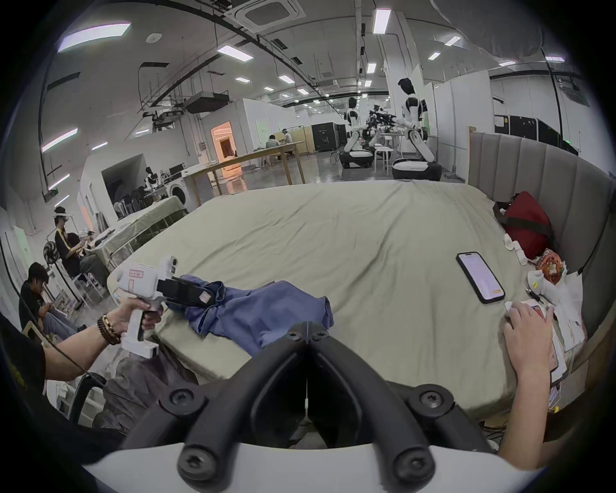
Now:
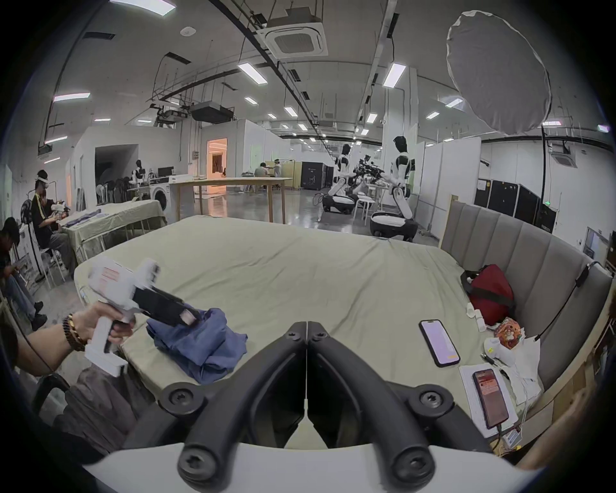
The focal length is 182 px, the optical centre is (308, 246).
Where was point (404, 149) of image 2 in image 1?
[412, 91]
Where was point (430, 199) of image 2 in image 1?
[449, 140]
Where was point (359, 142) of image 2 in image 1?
[365, 94]
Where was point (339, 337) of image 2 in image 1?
[370, 278]
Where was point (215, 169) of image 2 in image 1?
[226, 154]
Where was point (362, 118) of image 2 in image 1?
[361, 70]
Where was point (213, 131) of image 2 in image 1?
[214, 119]
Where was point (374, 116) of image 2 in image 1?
[374, 65]
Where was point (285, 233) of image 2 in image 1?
[304, 191]
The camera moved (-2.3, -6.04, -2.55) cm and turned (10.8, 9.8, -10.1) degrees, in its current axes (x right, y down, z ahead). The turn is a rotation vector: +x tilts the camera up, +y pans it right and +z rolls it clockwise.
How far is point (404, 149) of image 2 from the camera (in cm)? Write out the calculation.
Same point in image 1: (412, 91)
Lens distortion: too large to triangulate
Depth ≈ 211.8 cm
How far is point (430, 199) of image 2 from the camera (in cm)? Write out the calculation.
Same point in image 1: (449, 140)
Lens distortion: too large to triangulate
Depth ≈ 295.5 cm
